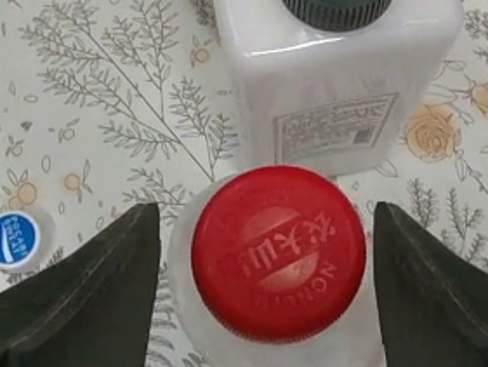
Which side of the frame should the arm head for if it wants to avoid the bottle @ (337,11): left or right? Answer: left
Suppose the robot spins its wrist half a turn around the camera's viewing axis. Would the blue-white cap @ (14,237) then appear right or left of the red cap @ (280,247)? Answer: right
To centre the blue-white cap @ (14,237), which direction would be productive to pan, right or left? Answer: left
If a level laser beam moves upward across the image from its bottom, which of the bottle @ (337,11) or the blue-white cap @ (14,237) does it cross first? Answer: the blue-white cap
Suppose a robot drags the bottle @ (337,11) a little to the right. Relative to the image, is that toward the centre or away from the centre? Answer: away from the centre
